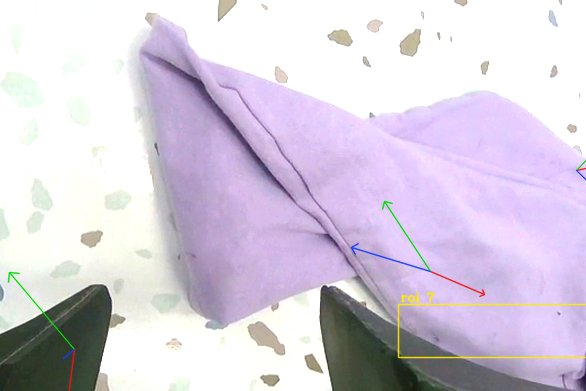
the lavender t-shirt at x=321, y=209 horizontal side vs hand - right
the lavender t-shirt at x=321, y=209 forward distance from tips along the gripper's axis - 0.08 m
